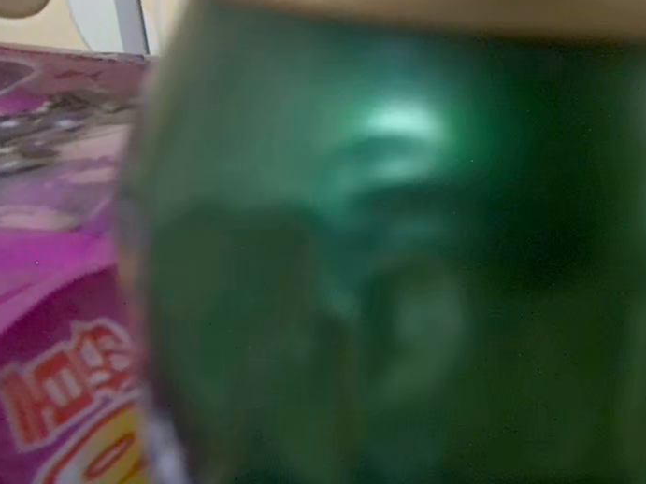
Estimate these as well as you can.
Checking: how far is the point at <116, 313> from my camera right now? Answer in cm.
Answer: 10.4 cm.
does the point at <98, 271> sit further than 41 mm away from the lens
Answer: Yes.
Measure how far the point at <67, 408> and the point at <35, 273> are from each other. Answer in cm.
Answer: 1.8 cm.
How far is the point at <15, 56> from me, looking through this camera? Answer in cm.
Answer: 19.7 cm.
